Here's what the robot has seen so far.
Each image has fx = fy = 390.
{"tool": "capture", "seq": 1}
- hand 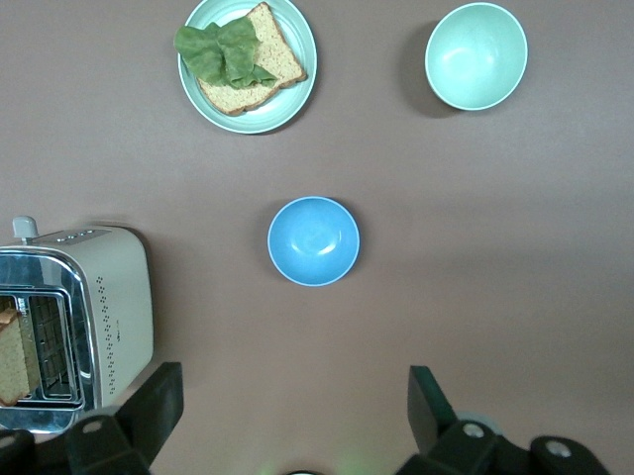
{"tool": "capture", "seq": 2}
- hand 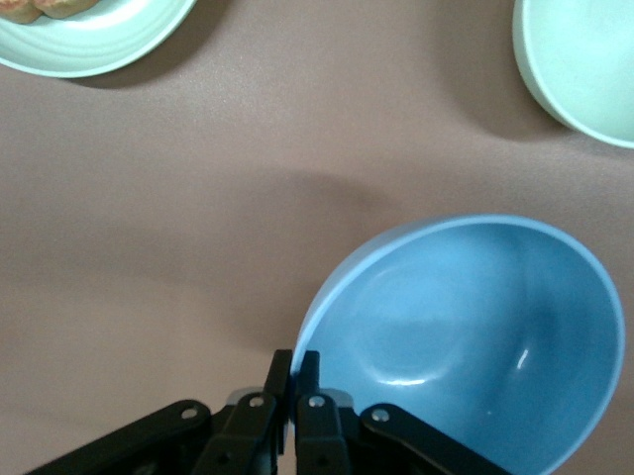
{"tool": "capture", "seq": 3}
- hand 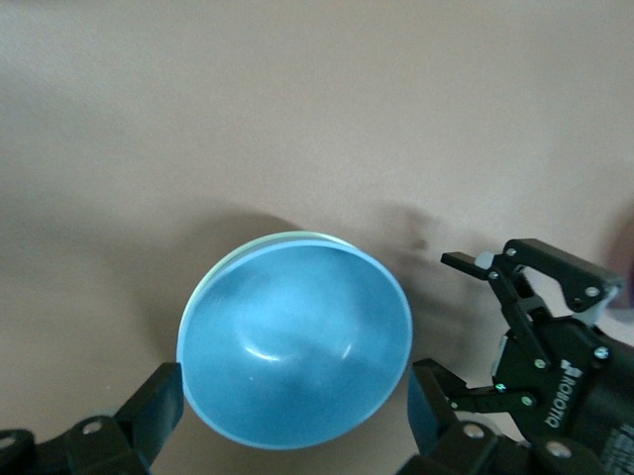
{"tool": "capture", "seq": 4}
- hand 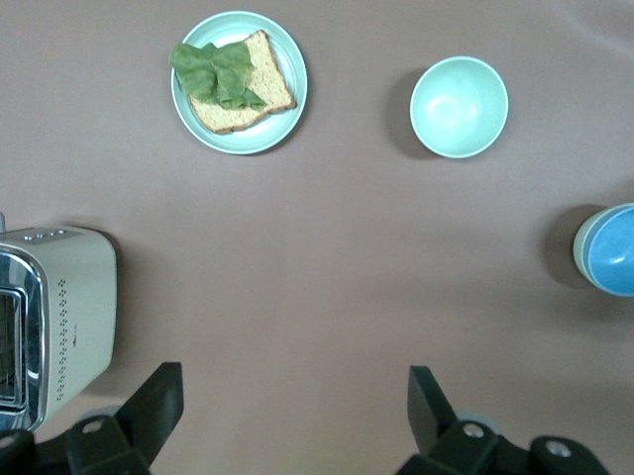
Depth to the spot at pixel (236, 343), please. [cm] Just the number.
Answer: 64.3
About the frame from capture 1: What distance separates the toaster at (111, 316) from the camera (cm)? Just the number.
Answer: 51.7
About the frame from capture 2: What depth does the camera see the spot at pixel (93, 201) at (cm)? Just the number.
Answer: 26.6
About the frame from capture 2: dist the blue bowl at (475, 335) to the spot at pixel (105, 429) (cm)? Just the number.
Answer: 31.1
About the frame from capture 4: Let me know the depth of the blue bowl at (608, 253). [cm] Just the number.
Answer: 57.9
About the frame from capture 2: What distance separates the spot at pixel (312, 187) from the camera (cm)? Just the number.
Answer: 25.3
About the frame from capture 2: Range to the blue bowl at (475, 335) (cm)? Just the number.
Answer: 18.3
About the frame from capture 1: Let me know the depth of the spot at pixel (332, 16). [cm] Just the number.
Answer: 55.2
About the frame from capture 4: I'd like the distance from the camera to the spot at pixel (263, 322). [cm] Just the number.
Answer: 63.6
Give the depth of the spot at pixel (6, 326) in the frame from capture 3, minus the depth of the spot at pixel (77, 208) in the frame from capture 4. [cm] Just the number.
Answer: -38.0
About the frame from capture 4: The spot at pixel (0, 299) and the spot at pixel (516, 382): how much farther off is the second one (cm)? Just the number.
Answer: 16.5
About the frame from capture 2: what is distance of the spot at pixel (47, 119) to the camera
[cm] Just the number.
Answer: 25.3
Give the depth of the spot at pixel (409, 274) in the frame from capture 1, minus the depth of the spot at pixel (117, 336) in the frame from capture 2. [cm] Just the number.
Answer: 33.1
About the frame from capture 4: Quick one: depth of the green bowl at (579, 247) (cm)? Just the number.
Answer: 57.1
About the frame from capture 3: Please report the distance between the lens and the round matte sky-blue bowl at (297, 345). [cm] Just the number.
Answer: 26.7
